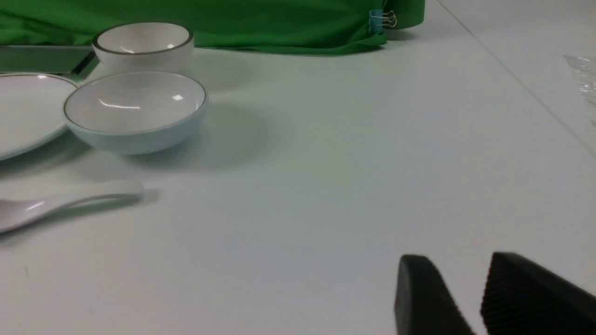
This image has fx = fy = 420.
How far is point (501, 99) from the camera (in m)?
0.531
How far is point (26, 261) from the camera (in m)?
0.296
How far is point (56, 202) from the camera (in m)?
0.342
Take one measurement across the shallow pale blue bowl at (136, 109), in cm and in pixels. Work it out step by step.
True size ~ 12.6 cm
Edges: (65, 118), (206, 108)
Apparent size = sqrt((206 - 65)**2 + (118 - 108)**2) = 141 px
